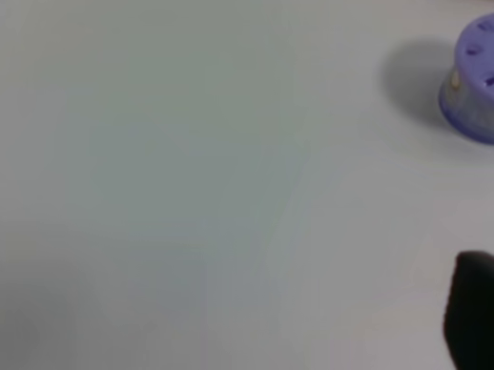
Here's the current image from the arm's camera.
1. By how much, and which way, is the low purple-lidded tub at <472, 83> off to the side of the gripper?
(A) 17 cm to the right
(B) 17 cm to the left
A
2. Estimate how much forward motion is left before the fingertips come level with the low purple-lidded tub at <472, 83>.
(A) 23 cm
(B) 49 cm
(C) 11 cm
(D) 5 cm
A
